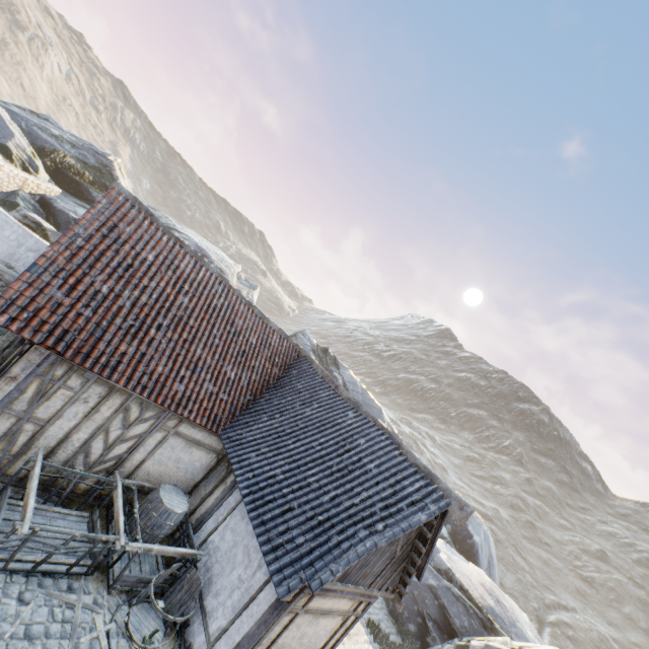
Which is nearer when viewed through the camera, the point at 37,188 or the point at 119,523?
the point at 119,523

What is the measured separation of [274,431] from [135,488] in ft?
11.3

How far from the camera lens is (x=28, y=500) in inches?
220

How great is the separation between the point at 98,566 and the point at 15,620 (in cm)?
133

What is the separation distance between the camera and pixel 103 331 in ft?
22.8

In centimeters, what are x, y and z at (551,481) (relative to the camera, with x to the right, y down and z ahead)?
(5190, 3588, 7431)

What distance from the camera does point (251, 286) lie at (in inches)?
1163

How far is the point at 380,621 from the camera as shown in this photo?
529 inches

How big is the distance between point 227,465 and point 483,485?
207 feet

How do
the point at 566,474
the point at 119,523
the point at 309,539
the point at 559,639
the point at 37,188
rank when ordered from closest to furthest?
the point at 309,539 → the point at 119,523 → the point at 37,188 → the point at 559,639 → the point at 566,474

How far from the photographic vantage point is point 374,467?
767 centimetres

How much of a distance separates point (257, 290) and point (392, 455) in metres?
24.4

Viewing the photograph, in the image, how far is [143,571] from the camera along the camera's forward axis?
7.25m

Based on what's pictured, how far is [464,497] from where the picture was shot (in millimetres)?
46625

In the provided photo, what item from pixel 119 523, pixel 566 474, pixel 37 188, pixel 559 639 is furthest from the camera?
pixel 566 474

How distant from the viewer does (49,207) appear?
17938 mm

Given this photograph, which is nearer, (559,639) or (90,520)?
(90,520)

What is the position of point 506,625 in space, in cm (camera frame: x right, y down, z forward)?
(988, 1632, 1761)

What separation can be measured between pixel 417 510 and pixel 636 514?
10837cm

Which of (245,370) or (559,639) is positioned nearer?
(245,370)

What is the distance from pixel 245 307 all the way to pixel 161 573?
276 inches

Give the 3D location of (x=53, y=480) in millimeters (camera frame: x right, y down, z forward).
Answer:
(-5936, 3407, 7102)

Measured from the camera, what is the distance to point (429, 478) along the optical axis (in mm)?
7387
